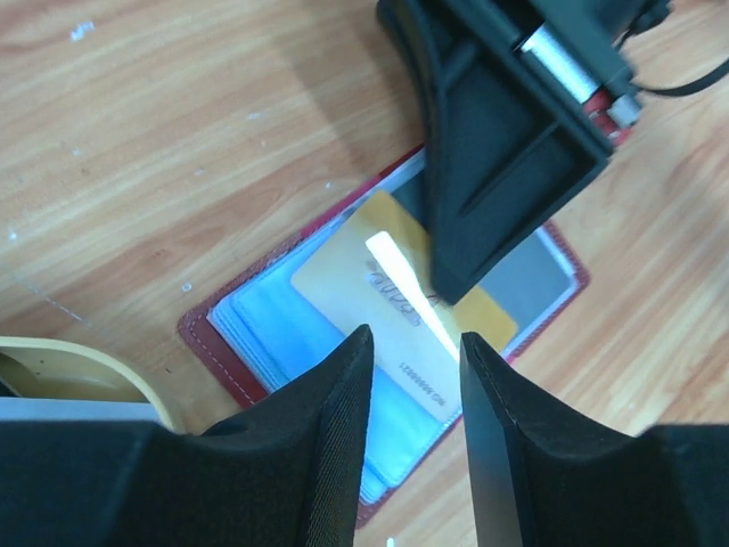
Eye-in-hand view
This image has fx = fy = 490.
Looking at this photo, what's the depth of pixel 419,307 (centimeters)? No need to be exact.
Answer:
20
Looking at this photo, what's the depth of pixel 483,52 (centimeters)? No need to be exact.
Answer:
16
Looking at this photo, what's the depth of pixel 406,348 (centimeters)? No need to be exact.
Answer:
20
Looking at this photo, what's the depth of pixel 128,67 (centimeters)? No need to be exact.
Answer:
20
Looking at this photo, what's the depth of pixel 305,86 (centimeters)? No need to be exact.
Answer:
22
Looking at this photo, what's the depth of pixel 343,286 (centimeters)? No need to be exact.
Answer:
19
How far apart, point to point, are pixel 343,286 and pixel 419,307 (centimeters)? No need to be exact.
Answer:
3
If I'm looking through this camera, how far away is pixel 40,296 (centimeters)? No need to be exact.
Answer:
18
